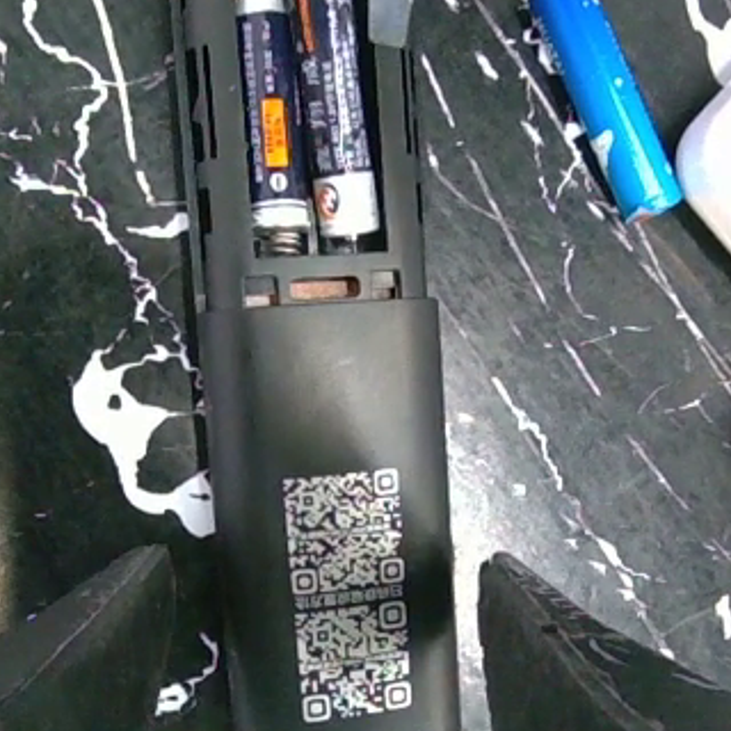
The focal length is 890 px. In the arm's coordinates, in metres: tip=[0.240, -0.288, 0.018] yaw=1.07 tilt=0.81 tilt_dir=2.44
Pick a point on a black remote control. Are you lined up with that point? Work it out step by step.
Black remote control: at (330, 565)
Spot straight below the gripper: (320, 573)
Gap right in the image ≈ -0.001 m
Gap up in the image ≈ 0.003 m
Image right, in the arm's axes = (cos(yaw), sin(yaw)) = (cos(1.07), sin(1.07)) = (0.480, 0.877)
Image up, in the arm's axes = (-sin(yaw), cos(yaw)) = (-0.877, 0.480)
Move = gap right · image right + gap up · image up = -0.001 · (0.480, 0.877) + 0.003 · (-0.877, 0.480) = (-0.003, 0.001) m
Target = tip + move = (0.240, -0.288) + (-0.003, 0.001) = (0.237, -0.287) m
Length of the move = √((-0.003)² + 0.001²) = 0.003 m
Lined up (within 0.02 m)? 0.003 < 0.02, so yes
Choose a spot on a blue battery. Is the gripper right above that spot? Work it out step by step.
Blue battery: at (606, 85)
Spot straight below the gripper: (320, 573)
Gap right in the image ≈ 0.047 m
Gap up in the image ≈ 0.083 m
Image right, in the arm's axes = (cos(yaw), sin(yaw)) = (cos(1.07), sin(1.07)) = (0.480, 0.877)
Image up, in the arm's axes = (-sin(yaw), cos(yaw)) = (-0.877, 0.480)
Move = gap right · image right + gap up · image up = 0.047 · (0.480, 0.877) + 0.083 · (-0.877, 0.480) = (-0.050, 0.081) m
Target = tip + move = (0.240, -0.288) + (-0.050, 0.081) = (0.190, -0.207) m
Length of the move = √((-0.050)² + 0.081²) = 0.095 m
Lined up (within 0.02 m)? 0.095 ≥ 0.02, so no
